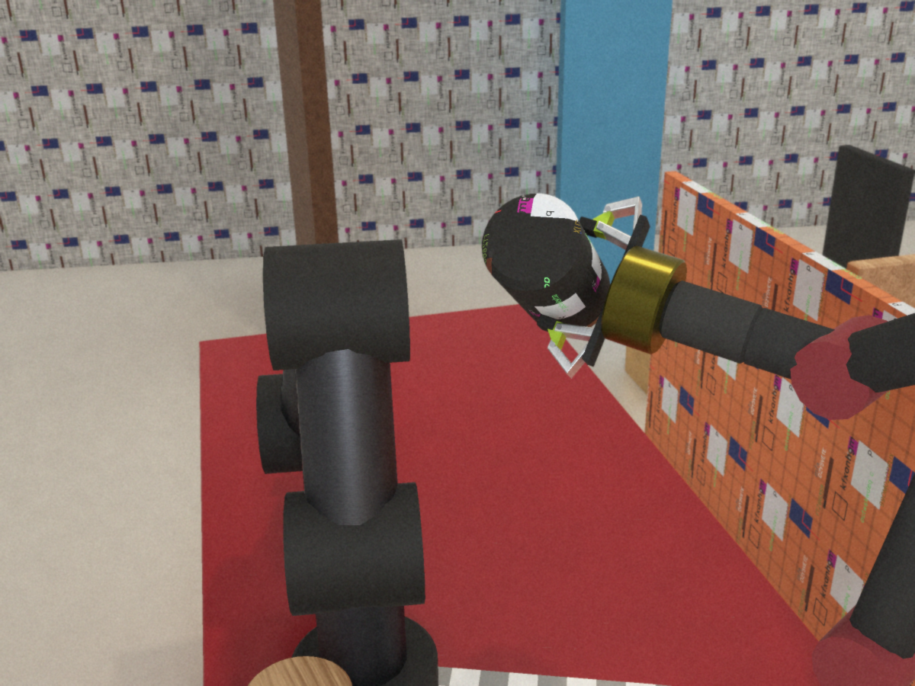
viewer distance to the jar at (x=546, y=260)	699 mm
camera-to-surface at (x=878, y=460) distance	1140 mm
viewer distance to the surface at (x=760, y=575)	980 mm
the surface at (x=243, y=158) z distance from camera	3481 mm
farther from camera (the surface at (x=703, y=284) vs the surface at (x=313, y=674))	The surface at (x=703, y=284)
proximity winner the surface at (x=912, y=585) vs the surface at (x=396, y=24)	The surface at (x=912, y=585)
